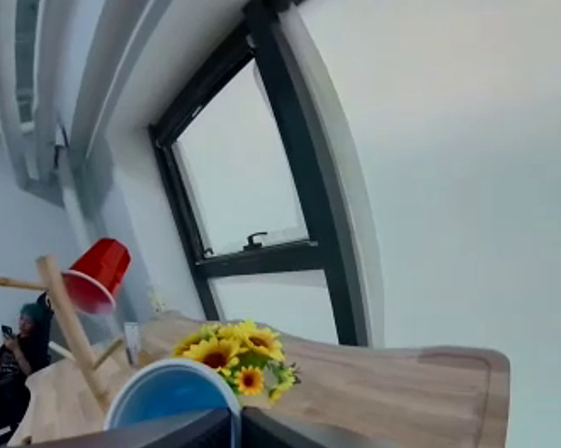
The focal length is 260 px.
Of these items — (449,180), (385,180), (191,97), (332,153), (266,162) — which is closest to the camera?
(449,180)

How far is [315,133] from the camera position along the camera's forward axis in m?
0.80

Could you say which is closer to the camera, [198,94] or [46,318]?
[198,94]

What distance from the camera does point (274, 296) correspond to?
3.664ft

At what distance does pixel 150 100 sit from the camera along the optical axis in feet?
3.83

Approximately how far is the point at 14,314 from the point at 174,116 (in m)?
1.94

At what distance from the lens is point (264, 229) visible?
1137 millimetres

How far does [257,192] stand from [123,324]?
1463mm

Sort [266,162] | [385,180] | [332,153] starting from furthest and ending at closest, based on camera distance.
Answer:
[266,162] → [332,153] → [385,180]

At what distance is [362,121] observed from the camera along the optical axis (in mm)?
775

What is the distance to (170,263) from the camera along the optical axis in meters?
1.34

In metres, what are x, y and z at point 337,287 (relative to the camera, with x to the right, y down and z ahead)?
(0.188, 0.201, 0.818)

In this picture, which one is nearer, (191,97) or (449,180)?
(449,180)

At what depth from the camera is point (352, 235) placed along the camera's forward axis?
0.86m

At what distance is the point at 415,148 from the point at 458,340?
576 millimetres

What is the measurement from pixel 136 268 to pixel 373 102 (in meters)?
1.41

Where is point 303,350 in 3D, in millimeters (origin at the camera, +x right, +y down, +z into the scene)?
(60, 289, 550)

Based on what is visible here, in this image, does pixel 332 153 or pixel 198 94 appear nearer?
pixel 332 153

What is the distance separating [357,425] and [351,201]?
2.200ft

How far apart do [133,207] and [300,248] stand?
3.031 ft

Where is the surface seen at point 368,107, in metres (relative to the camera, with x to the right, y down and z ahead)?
(0.259, -0.346, 0.754)

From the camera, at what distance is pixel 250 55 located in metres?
0.89

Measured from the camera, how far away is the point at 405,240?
763 mm
